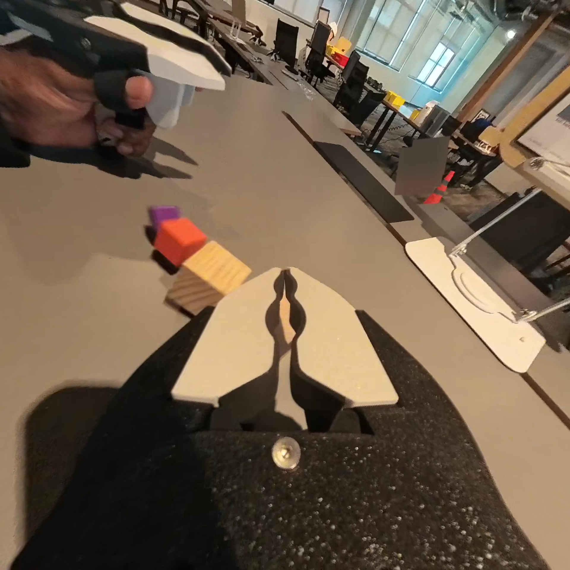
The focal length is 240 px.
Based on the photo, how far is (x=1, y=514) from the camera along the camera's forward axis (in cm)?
10.8

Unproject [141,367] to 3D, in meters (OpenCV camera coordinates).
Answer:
(-0.041, 0.024, 0.068)

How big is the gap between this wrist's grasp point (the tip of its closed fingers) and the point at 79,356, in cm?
14.1

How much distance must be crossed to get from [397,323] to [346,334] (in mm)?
227

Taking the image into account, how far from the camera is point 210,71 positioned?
189mm

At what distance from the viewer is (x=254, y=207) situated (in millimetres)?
306

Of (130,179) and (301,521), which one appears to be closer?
(301,521)

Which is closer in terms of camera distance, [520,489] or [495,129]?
[520,489]

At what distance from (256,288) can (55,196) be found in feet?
0.764

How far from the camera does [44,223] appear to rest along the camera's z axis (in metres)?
0.193

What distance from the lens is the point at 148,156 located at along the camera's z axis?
28.9cm

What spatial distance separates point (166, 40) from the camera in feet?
0.656

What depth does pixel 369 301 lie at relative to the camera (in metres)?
0.282

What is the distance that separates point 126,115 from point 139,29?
0.064m

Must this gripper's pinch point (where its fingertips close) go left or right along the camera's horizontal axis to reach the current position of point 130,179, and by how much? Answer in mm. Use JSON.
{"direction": "left", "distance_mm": 165}

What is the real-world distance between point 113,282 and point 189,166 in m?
0.193

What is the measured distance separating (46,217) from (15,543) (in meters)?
0.208

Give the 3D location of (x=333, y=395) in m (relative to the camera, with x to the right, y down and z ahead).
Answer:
(0.013, 0.029, 0.064)

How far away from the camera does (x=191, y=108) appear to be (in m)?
0.401

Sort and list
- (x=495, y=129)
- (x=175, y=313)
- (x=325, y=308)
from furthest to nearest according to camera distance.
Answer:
(x=495, y=129)
(x=175, y=313)
(x=325, y=308)

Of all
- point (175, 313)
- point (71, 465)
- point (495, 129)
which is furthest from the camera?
point (495, 129)

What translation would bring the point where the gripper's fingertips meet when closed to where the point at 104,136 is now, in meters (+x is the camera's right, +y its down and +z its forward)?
(-0.186, -0.142, 0.103)

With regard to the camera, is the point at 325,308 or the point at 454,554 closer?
the point at 454,554

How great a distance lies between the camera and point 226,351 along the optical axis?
0.246ft

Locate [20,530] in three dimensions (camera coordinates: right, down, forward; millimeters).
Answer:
(-118, 110, 107)

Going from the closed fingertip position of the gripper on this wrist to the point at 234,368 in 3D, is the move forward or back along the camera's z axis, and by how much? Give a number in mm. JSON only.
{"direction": "back", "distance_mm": 74}

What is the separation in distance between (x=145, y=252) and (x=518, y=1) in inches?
311.69
